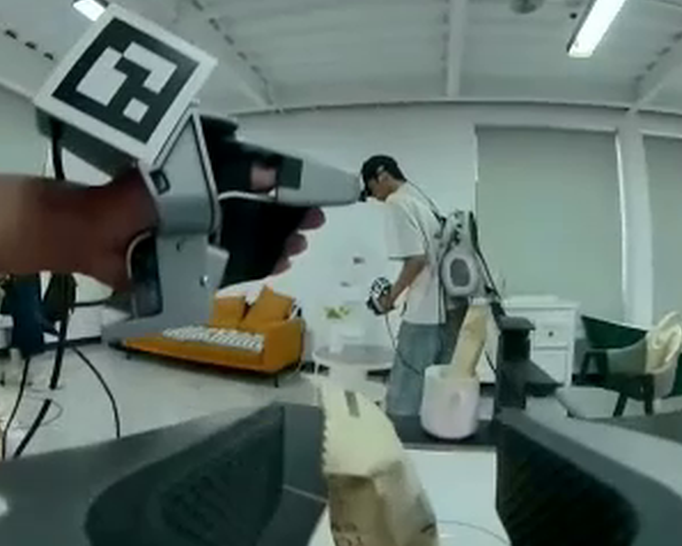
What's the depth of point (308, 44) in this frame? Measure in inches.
approximately 100.8 inches

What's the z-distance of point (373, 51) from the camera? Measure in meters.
approximately 2.595 meters

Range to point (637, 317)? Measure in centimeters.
approximately 262.3 centimeters

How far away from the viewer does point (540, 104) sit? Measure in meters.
approximately 2.864 meters

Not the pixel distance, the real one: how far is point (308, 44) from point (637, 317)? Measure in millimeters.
approximately 3926 millimeters

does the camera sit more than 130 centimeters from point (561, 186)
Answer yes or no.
yes

